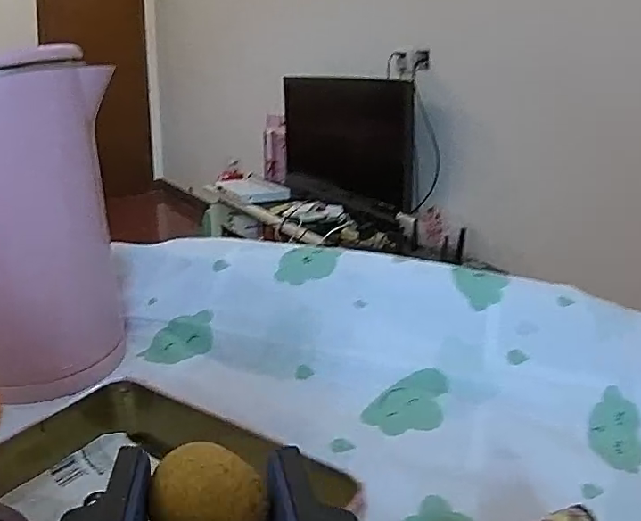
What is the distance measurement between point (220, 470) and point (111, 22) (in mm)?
4515

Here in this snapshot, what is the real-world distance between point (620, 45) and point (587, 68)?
0.418 ft

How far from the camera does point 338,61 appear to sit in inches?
85.39

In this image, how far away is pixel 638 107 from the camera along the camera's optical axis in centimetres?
116.7

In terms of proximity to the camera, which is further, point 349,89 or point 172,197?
point 172,197

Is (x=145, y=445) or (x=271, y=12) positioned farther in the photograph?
(x=271, y=12)

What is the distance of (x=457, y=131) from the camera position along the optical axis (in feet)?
5.601

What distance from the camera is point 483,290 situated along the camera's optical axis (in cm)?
38.6

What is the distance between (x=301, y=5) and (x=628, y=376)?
2338mm

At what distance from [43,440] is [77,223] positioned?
14.7cm

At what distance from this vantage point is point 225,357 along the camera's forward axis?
1.265 feet

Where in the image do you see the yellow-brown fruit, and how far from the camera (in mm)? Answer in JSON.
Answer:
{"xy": [209, 504], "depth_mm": 97}

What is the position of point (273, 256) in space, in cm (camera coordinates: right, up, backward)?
(-3.7, 0.3, -43.5)

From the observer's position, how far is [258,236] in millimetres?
2194

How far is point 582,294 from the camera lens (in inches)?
14.70

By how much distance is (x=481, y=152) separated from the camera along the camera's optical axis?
1642mm

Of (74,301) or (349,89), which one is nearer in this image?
(74,301)

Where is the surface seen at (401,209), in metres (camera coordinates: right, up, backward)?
(0.271, 0.170, -1.798)
